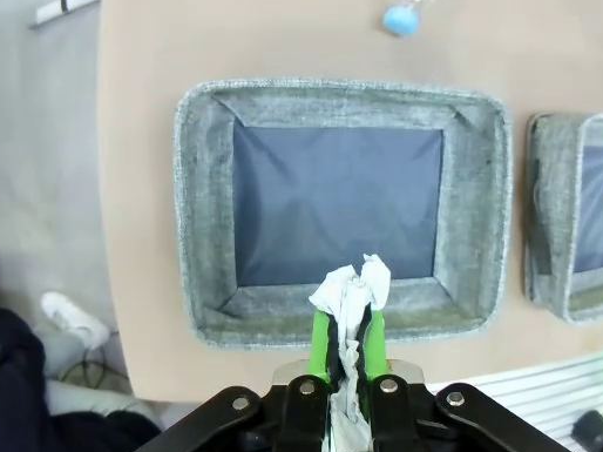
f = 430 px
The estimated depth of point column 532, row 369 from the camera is 64.1 cm.
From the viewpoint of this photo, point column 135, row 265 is 42.1 cm away.
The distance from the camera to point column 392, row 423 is 9.3 cm.
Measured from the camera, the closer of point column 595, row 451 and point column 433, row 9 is point column 433, row 9.
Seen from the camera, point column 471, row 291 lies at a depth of 41.1 cm.
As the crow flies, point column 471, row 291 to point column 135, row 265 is 34.8 cm.
